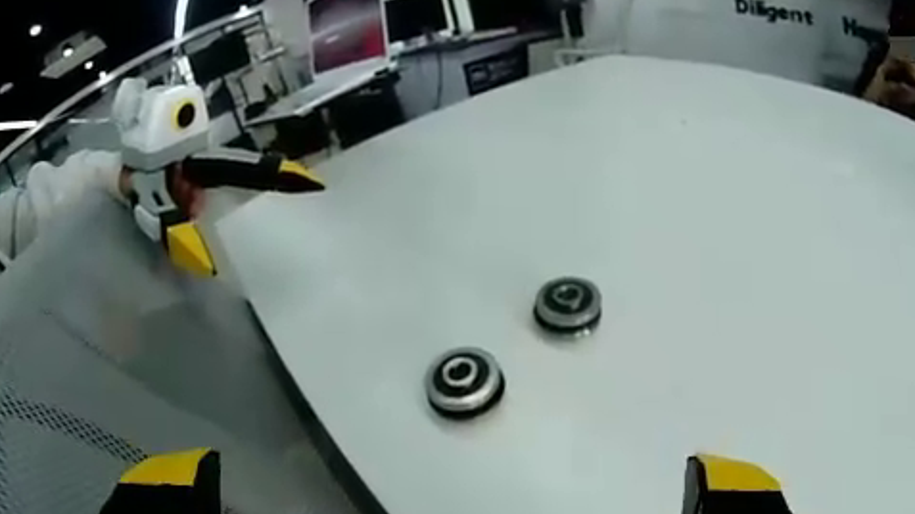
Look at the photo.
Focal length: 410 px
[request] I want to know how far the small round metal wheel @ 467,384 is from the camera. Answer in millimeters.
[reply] 205 millimetres
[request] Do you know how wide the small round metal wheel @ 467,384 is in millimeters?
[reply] 41 millimetres
